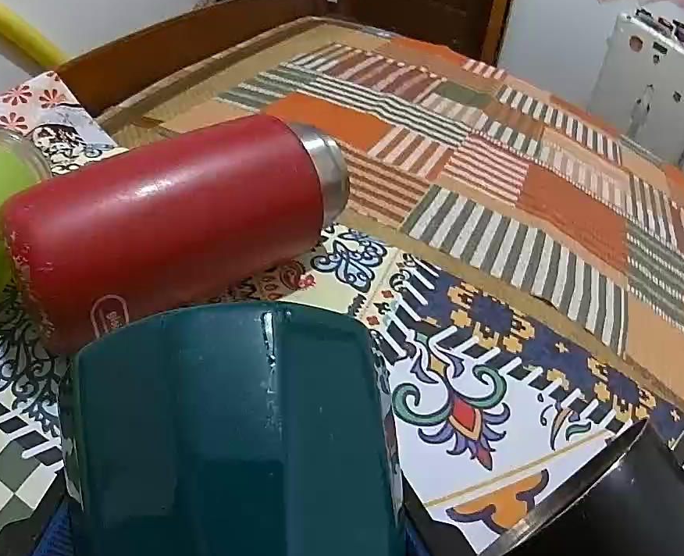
is the surface at (232,58) closer than 41 cm to the camera No
What depth would a depth sensor at the camera report for the surface at (273,47) in cm? Digits only. 93.9
How far off is the surface at (232,58) from the surface at (273,47) in cm? Digits only. 12.4
What's the distance from my viewpoint to the surface at (630,354) in cm? Digits only. 46.5
